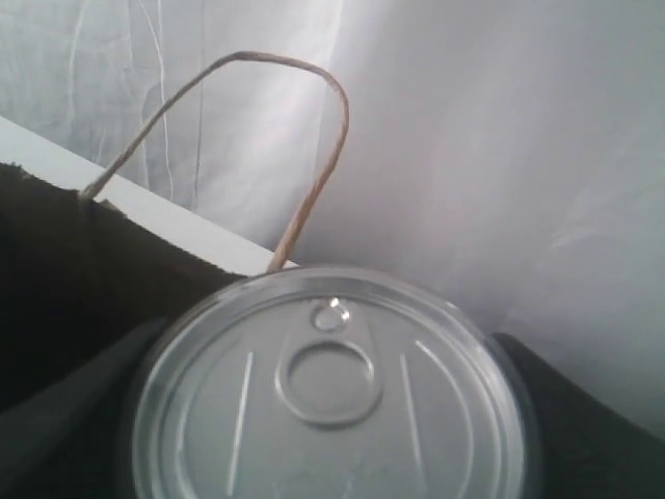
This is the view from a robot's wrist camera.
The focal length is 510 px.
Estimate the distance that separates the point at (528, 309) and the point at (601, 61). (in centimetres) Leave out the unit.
25.4
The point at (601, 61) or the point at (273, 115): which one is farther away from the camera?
point at (273, 115)
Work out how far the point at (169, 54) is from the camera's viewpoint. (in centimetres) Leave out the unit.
58.0
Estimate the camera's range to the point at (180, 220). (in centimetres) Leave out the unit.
53.3
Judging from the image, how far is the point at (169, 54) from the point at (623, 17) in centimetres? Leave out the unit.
44.7
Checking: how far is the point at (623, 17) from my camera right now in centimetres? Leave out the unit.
36.3
